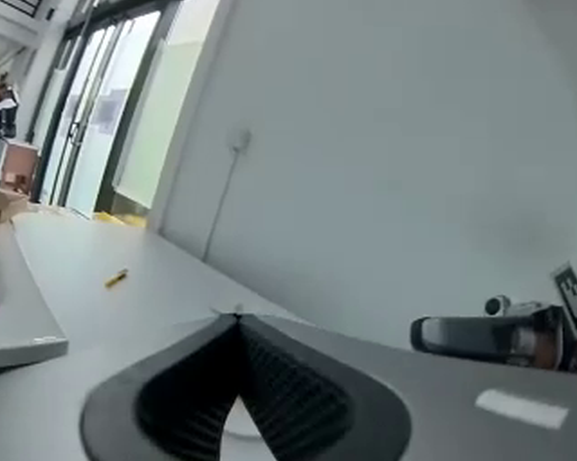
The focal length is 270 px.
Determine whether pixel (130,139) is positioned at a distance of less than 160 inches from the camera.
yes
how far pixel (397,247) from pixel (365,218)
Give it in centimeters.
around 12.9 centimeters
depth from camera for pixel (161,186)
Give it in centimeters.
around 113.7 centimeters
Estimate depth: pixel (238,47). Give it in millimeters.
around 1030 millimeters
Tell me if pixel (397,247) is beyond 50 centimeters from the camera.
yes
